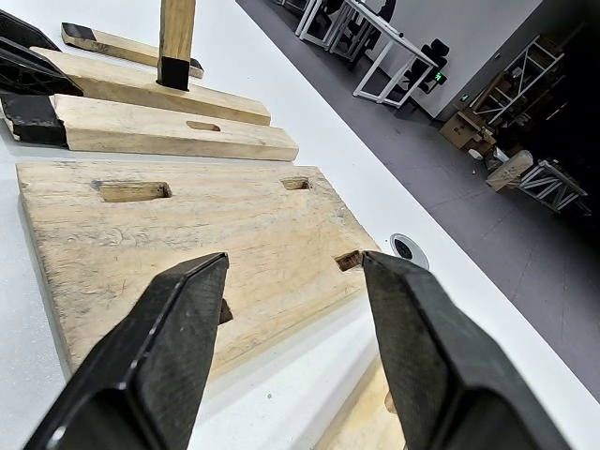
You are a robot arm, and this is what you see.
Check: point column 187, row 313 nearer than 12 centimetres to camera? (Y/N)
Y

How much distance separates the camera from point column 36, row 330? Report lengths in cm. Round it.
The camera is 13 centimetres from point column 36, row 330.

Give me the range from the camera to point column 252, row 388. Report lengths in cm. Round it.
Close to 16 centimetres.

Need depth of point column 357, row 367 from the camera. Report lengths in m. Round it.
I'd say 0.20 metres.

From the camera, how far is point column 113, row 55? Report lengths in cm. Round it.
Close to 28 centimetres.

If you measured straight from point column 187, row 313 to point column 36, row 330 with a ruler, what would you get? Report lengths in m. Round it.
It comes to 0.11 metres.

